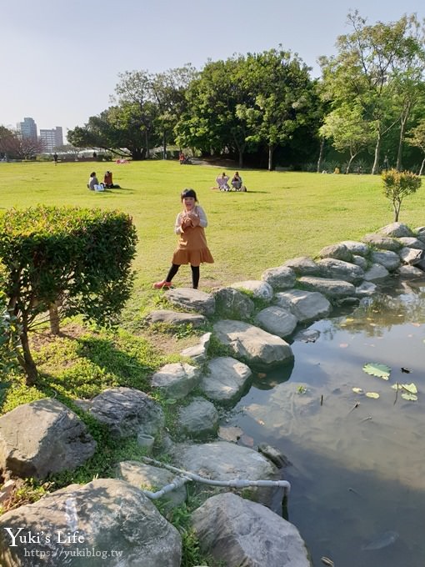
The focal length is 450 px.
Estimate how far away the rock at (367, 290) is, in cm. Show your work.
Opposite edges: (355, 288), (376, 288)
Physical size: about 37.9 cm
Apparent size = 376 - 355 = 21 px
Distance from the camera = focal length * physical size / apparent size = 450 * 37.9 / 21 = 812.1 cm
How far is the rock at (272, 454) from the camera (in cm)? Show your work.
Opposite edges: (261, 444), (287, 466)
Physical size: about 29.7 cm
Apparent size = sqrt((287 - 261)^2 + (466 - 444)^2) = 34 px
Distance from the camera = focal length * physical size / apparent size = 450 * 29.7 / 34 = 393.1 cm
